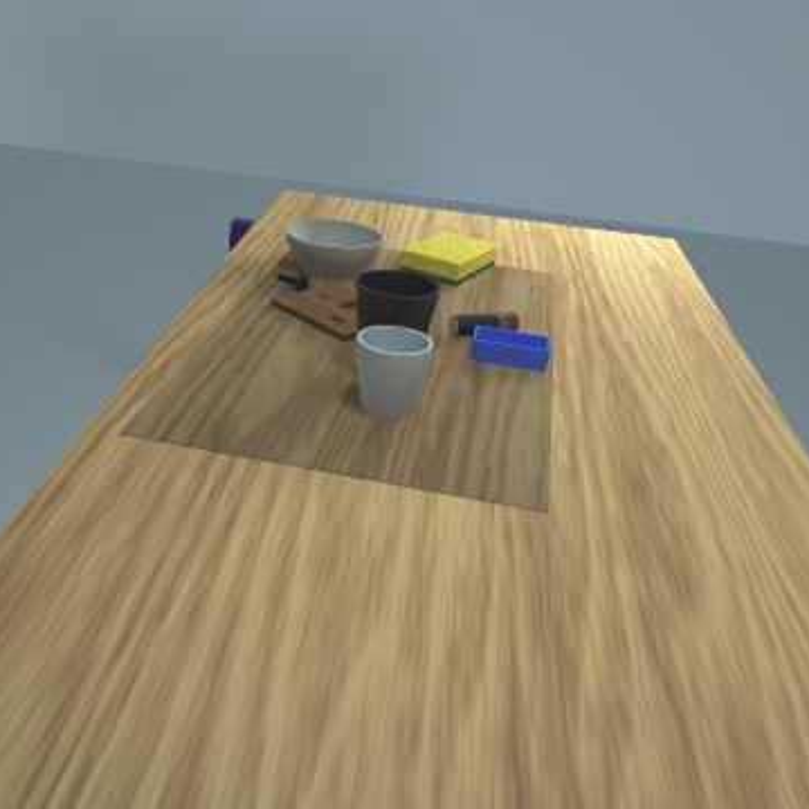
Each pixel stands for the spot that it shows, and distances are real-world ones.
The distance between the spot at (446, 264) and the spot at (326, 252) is 0.143 m.
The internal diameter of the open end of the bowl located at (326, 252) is 0.106 m.
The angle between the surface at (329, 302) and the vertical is 89°.
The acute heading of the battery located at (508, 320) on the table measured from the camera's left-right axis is 25°.
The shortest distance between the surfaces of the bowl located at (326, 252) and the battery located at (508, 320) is 0.150 m.
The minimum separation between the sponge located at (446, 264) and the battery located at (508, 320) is 0.127 m.
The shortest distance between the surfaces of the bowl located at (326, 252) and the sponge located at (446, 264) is 0.028 m.
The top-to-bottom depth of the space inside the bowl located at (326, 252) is 0.036 m.
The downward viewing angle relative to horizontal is 25°.
